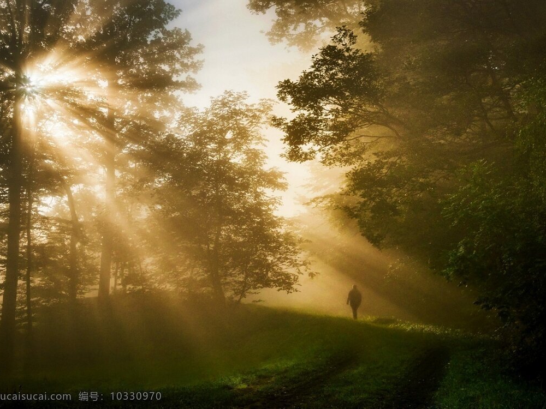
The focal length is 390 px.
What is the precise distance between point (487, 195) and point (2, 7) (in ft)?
78.5

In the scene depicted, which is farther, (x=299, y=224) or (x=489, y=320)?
(x=299, y=224)

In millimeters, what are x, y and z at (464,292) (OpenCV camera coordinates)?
(10406, 4796, 21047)

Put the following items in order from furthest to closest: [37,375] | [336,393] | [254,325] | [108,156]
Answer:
[108,156] > [254,325] > [37,375] > [336,393]

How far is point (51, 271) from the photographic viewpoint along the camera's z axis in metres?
29.8

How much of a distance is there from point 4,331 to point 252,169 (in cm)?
1574

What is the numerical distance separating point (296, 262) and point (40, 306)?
18.7m

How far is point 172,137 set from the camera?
2576 centimetres

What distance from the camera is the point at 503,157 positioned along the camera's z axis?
16327 millimetres

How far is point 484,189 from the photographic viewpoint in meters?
12.3

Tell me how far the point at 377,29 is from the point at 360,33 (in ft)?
32.3

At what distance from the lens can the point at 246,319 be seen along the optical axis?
25.0 metres

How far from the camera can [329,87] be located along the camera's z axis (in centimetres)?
1786

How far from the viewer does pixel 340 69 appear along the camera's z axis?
58.3 feet

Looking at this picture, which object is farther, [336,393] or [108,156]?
[108,156]

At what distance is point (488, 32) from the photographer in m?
18.0

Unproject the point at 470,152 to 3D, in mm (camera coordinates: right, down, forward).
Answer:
(8819, -2305, 17295)

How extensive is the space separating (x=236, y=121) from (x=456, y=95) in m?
13.1

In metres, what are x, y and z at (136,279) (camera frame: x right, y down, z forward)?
(-9.43, 5.19, 26.74)

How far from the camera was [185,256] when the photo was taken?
2524 cm

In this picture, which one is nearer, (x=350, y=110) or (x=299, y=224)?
(x=350, y=110)

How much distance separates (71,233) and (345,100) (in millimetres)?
21879

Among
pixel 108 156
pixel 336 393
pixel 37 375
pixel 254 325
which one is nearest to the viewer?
pixel 336 393
